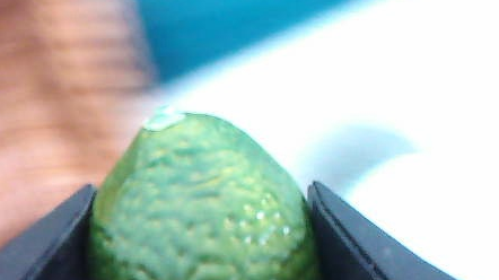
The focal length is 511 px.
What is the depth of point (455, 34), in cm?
34.1
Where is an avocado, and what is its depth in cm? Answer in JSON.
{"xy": [206, 239], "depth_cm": 9.6}
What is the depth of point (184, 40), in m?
0.287
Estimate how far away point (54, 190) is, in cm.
24.8
